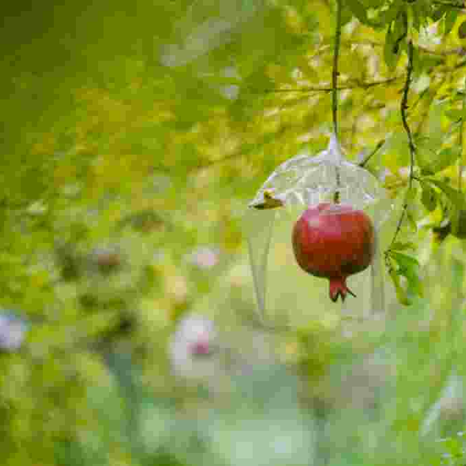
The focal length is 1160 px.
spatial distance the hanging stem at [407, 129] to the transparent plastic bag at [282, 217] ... 19 cm
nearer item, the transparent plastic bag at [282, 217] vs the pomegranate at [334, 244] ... the pomegranate
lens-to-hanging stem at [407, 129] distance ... 129 cm
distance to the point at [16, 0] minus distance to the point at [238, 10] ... -17 cm
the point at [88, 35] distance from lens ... 118 cm
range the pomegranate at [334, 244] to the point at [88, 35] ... 33 cm
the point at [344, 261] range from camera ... 120 cm
